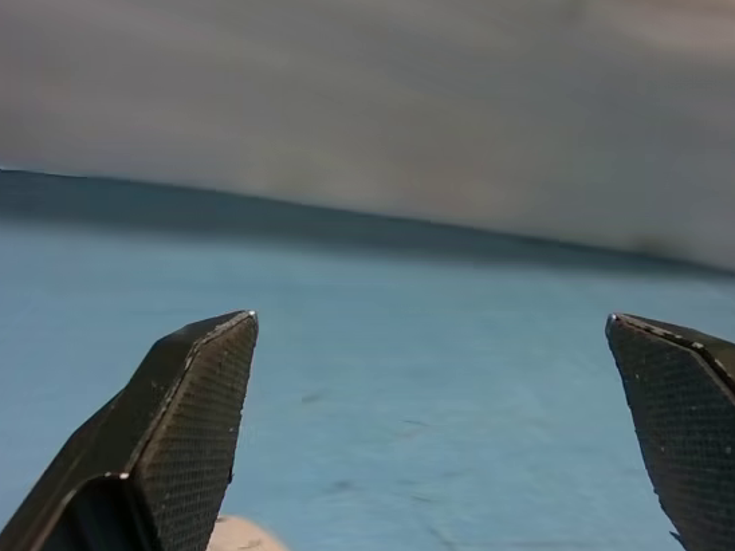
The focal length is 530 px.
the point at [209, 494] depth estimate = 82 mm.
the point at [518, 445] depth estimate = 330 mm.
the point at [137, 461] depth estimate = 61 mm.
